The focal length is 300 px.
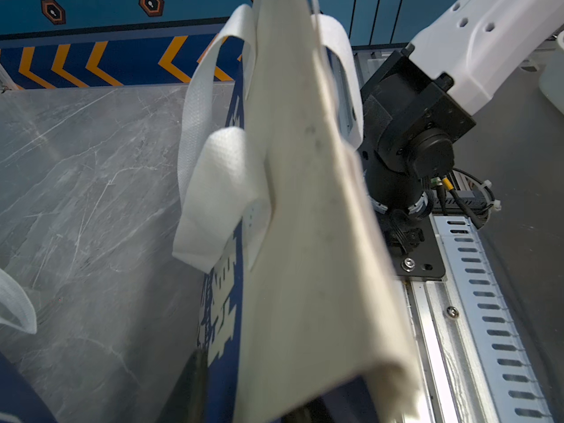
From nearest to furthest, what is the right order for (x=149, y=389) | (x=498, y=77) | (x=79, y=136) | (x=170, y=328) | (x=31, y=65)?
(x=498, y=77) < (x=149, y=389) < (x=170, y=328) < (x=79, y=136) < (x=31, y=65)

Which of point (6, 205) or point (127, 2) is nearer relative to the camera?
point (6, 205)

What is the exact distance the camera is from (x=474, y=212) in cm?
35.9

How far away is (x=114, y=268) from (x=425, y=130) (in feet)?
1.097

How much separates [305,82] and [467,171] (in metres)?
0.392

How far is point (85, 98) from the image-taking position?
0.509 m

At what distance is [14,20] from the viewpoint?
50.0 cm

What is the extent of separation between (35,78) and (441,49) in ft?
2.557

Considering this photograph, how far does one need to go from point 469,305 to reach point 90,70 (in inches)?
29.10

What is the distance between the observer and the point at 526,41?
0.738 ft

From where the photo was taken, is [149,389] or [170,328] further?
[170,328]

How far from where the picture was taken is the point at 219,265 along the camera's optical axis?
156mm

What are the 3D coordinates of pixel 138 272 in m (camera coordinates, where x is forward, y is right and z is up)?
(0.320, -0.161, -0.064)

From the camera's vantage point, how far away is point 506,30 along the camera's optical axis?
0.704ft

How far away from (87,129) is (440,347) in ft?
1.796

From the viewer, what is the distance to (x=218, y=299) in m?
0.147

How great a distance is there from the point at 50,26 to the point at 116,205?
425 mm

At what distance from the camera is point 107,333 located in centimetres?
28.4

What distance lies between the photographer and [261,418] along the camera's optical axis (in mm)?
71

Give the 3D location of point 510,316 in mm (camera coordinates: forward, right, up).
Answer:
(301, 202, -87)

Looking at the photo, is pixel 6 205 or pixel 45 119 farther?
pixel 45 119

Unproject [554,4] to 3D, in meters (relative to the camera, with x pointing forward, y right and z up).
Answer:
(0.210, 0.173, 0.126)

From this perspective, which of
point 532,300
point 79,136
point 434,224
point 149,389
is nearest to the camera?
point 149,389
